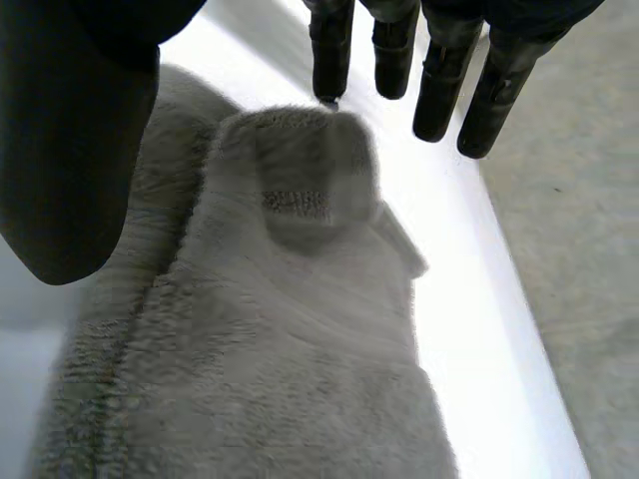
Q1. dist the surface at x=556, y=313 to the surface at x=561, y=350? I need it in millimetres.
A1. Straight line: 54 millimetres.

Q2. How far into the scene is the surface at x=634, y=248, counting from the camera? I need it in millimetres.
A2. 547 millimetres, roughly.

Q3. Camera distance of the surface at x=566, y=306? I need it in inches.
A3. The camera is 23.1 inches from the surface at x=566, y=306.

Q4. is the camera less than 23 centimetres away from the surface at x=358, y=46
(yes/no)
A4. No

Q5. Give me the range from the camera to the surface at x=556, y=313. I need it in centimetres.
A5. It's roughly 59.3 centimetres from the lens.

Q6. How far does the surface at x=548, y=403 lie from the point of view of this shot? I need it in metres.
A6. Looks like 0.510 metres.

